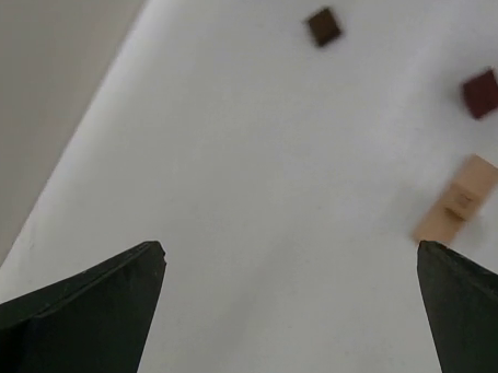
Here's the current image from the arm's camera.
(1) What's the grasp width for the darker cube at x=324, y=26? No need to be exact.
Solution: 3 cm
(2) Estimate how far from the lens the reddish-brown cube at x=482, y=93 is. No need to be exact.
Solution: 37 cm
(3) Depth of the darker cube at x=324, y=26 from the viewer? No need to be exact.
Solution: 42 cm
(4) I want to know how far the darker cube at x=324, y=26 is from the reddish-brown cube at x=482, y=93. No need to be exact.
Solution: 16 cm
